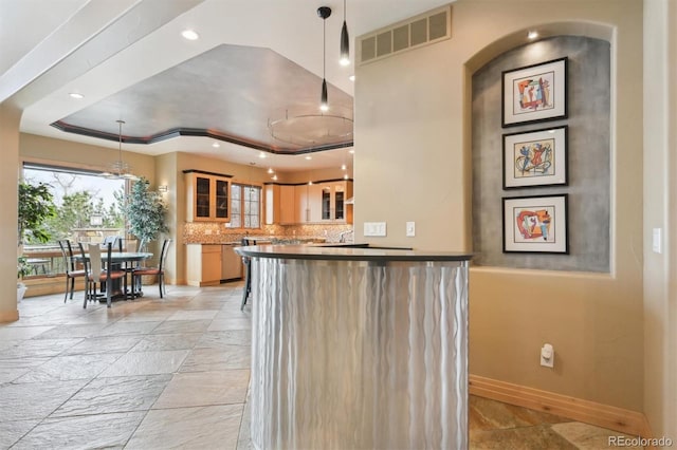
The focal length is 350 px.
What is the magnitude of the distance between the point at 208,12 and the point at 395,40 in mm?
1475

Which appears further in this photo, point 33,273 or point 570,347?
point 33,273

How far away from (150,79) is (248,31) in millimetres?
1885

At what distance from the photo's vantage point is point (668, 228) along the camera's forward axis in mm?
1536

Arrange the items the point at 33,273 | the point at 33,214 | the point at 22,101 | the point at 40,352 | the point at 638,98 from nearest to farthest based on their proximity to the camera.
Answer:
1. the point at 638,98
2. the point at 40,352
3. the point at 22,101
4. the point at 33,214
5. the point at 33,273

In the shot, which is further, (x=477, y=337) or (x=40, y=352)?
(x=40, y=352)

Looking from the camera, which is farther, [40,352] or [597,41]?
[40,352]

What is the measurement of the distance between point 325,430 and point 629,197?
215 centimetres

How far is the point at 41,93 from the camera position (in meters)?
3.81

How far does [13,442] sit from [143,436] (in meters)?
0.69

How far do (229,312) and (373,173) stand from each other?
3191mm

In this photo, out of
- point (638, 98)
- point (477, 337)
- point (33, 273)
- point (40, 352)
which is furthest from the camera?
point (33, 273)

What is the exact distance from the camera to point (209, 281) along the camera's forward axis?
24.1ft

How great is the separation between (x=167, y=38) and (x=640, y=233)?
373cm

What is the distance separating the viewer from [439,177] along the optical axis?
8.93 ft

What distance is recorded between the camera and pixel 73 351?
11.1 feet

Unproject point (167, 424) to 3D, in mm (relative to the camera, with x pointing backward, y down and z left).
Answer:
(-2148, 1214, 1040)

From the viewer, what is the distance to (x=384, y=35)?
3014 mm

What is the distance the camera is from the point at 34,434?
203 centimetres

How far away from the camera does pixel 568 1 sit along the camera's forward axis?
2.24 m

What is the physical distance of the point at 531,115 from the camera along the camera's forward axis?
249cm

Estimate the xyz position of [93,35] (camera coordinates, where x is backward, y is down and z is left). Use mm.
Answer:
(-2666, -1435, 1850)

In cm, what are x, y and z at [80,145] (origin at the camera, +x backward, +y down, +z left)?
(-655, -148, 478)
